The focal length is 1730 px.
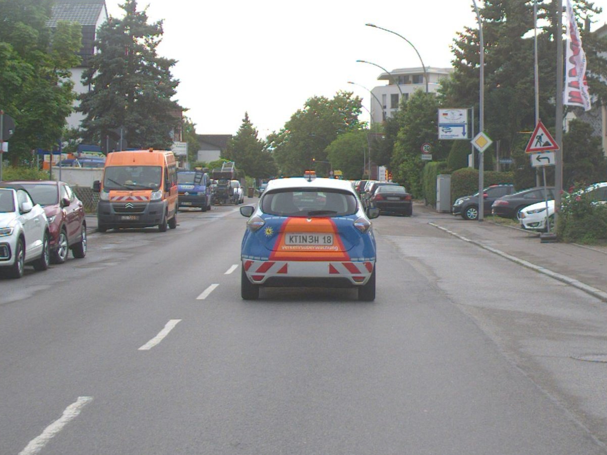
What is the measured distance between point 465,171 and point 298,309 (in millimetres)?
59180

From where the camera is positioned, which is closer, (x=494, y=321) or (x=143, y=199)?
(x=494, y=321)

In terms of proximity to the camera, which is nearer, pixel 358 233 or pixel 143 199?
pixel 358 233

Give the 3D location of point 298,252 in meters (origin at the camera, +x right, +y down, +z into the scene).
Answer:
(-0.06, 0.30, 20.84)

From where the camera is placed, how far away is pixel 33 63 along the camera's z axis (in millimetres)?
47004

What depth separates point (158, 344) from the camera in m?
16.0

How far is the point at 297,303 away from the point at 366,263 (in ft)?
3.28

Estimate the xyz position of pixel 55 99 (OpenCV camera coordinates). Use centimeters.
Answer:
(-786, -405, 5496)

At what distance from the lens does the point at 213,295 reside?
22.7m

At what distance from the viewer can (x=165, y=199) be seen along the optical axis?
5164 cm

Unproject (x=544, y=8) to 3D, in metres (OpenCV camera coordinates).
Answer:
(10.71, -9.66, 76.49)

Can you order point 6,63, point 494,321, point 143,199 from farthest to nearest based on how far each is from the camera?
point 143,199 > point 6,63 > point 494,321

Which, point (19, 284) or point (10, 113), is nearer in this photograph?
point (19, 284)

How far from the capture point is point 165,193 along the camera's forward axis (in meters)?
51.7

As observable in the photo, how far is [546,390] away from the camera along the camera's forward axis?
1295cm

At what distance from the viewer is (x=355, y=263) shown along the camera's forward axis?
20.8m

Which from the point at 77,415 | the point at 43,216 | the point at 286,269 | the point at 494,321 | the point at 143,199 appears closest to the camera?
the point at 77,415

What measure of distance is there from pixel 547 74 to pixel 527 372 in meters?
61.2

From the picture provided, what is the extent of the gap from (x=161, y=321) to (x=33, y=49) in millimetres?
38011

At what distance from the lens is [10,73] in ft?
149

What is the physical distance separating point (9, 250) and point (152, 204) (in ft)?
80.7

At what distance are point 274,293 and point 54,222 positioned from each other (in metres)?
8.02

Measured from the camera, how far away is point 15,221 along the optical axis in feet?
90.0
